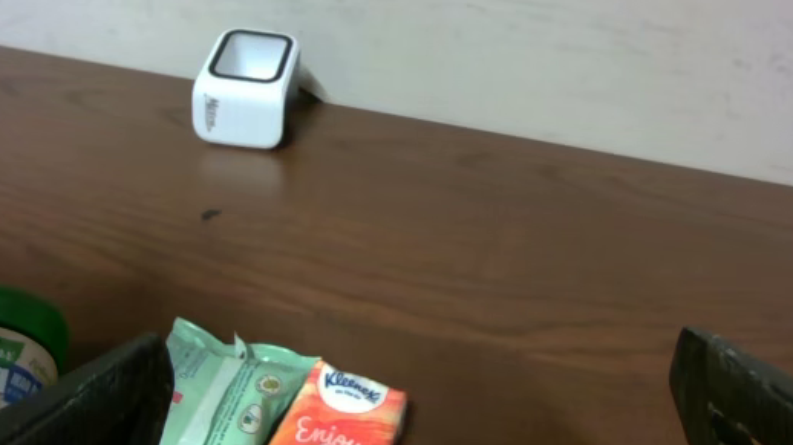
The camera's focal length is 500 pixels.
- I need the distance from the fingertips to the green-and-white package.
(A) 0.171 meters
(B) 0.331 meters
(C) 0.641 meters
(D) 1.241 meters
- A
